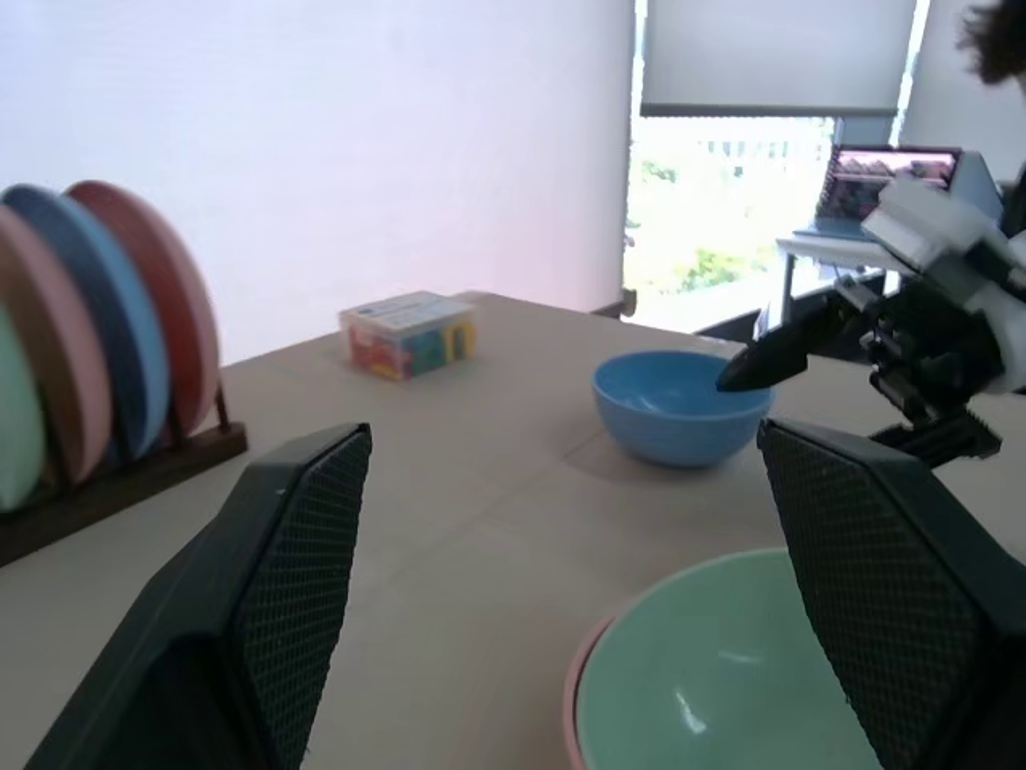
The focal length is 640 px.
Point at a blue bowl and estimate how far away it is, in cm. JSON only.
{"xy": [638, 416], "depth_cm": 44.2}
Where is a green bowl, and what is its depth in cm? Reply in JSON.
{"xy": [675, 680], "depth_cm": 24.8}
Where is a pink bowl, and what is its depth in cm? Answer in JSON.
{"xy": [597, 632], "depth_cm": 25.1}
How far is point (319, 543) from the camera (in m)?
0.078
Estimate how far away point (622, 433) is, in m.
0.459
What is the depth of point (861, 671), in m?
0.075
